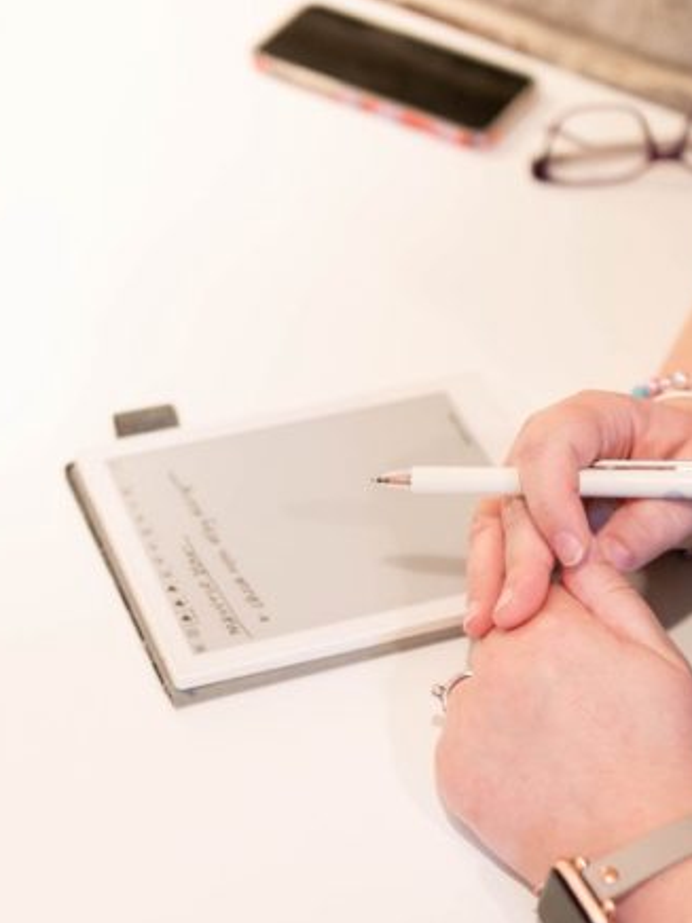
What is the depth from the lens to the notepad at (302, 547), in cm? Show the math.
Edges: (98, 552), (487, 455)
True size parallel to the image plane ≈ 20.6 cm
Apparent size = √((487 − 98)² + (552 − 455)²) = 401 px
Focal length ≈ 1530 px
Depth = focal length × true size ÷ apparent size = 1530 × 20.6 ÷ 401 = 78.6 cm
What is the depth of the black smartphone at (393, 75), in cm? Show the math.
Edges: (267, 35), (510, 117)
True size parallel to the image plane ≈ 18.2 cm
Apparent size = √((510 − 267)² + (117 − 35)²) = 256 px
Depth = focal length × true size ÷ apparent size = 1530 × 18.2 ÷ 256 = 108.8 cm
